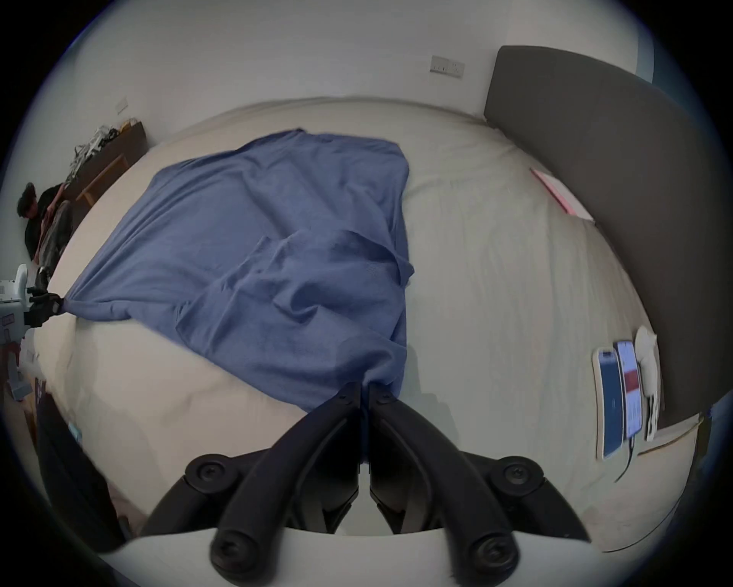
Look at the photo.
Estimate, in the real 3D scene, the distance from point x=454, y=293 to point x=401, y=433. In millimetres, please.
~168 mm

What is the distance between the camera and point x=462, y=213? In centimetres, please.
~27.9 cm

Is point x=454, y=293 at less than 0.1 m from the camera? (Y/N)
N

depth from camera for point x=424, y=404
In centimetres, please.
~15.3 cm

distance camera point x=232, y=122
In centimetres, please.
~59.9 cm

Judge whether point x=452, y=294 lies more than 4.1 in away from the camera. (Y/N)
Y

